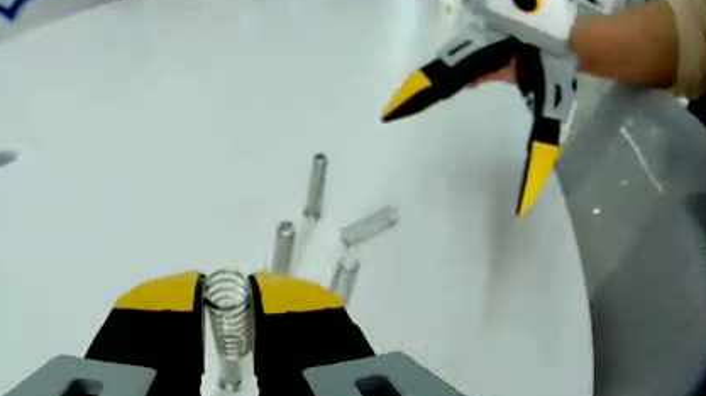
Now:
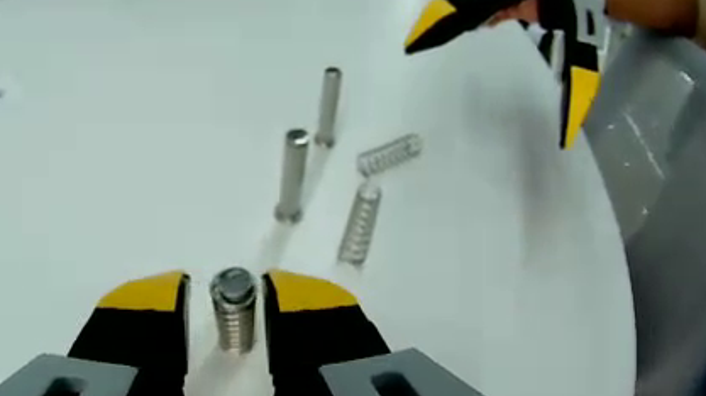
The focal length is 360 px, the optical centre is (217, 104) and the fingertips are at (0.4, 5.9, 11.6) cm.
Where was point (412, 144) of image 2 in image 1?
[391, 214]
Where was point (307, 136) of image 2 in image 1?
[294, 225]
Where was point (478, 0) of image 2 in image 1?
[454, 73]
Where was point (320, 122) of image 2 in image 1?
[308, 200]
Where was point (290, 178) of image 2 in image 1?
[280, 260]
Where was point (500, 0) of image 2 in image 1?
[477, 70]
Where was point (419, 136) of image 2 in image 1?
[396, 206]
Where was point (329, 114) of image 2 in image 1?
[315, 192]
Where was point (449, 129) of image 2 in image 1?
[426, 194]
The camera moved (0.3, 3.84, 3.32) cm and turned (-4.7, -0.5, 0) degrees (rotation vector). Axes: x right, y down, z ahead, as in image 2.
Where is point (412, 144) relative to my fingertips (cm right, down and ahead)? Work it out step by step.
Same point in image 1: (391, 214)
Lens distortion: too large to triangulate
Depth by eye ≈ 22.7 cm
Right of the camera ≈ 13.8 cm
Down from the camera ≈ 2.8 cm
Offset = (right, down, depth) − fingertips = (13.8, 2.8, 22.7) − (0.4, 5.9, 11.6) = (13.4, -3.1, 11.1) cm
Between the fingers? no
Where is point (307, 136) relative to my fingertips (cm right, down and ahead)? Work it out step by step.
Same point in image 1: (294, 225)
Lens distortion: too large to triangulate
Depth by eye ≈ 16.7 cm
Right of the camera = (x − centre x) × depth ÷ focal length = (307 − 217) × 16.7 ÷ 360 = 4.2 cm
Down from the camera = (y − centre y) × depth ÷ focal length = (136 − 104) × 16.7 ÷ 360 = 1.5 cm
Offset = (right, down, depth) − fingertips = (4.2, 1.5, 16.7) − (0.4, 5.9, 11.6) = (3.8, -4.4, 5.1) cm
Between the fingers? no
